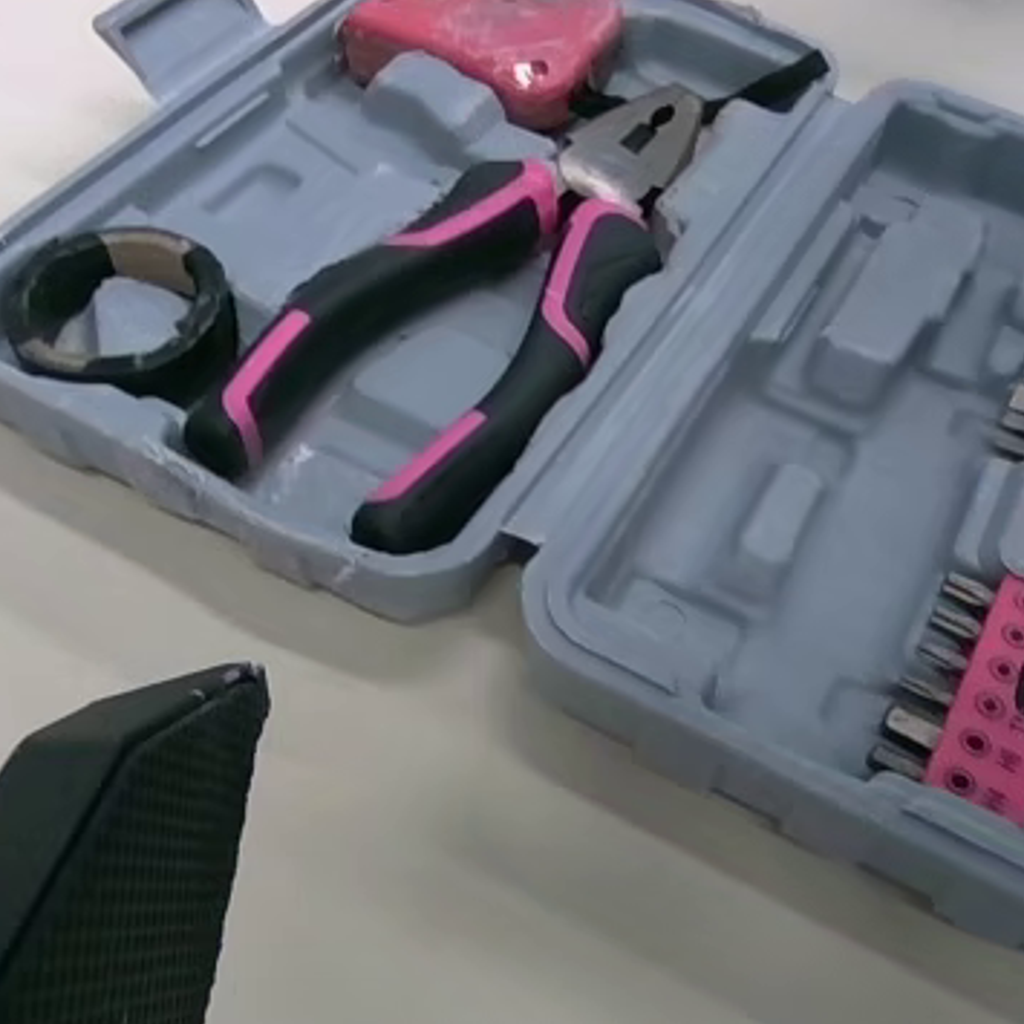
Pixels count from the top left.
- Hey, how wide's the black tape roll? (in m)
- 0.043m
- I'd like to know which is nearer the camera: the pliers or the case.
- the case
